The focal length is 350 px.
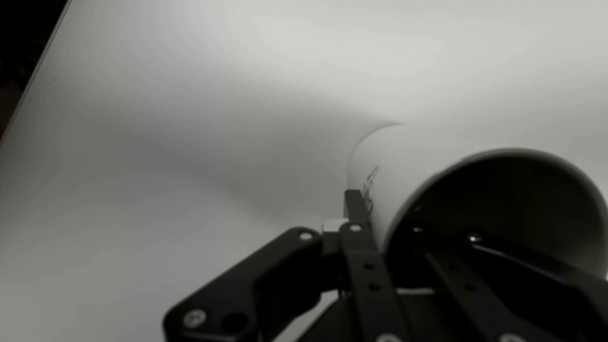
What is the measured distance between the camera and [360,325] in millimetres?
74

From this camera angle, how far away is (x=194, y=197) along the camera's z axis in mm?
235

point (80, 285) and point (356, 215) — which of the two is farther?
point (80, 285)

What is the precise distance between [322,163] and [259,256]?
0.136m

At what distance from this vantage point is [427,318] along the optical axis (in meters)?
0.087

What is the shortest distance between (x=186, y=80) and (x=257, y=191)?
0.277 ft

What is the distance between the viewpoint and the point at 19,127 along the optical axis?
0.705 ft

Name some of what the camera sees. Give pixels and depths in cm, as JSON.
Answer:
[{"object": "cup", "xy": [408, 152], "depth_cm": 15.6}]

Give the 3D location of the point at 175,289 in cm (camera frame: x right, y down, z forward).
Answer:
(-9.2, 8.3, 24.8)

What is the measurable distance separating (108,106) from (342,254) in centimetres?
18.4

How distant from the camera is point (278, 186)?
9.43 inches

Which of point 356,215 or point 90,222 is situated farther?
point 90,222

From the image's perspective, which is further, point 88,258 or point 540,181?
point 88,258

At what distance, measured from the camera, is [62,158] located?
0.221 metres

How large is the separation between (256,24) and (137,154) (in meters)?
0.112

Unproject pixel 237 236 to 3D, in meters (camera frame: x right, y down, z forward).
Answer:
(-0.048, 0.045, 0.244)

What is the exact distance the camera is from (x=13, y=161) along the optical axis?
21.9 cm

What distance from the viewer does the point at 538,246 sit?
15.6 centimetres
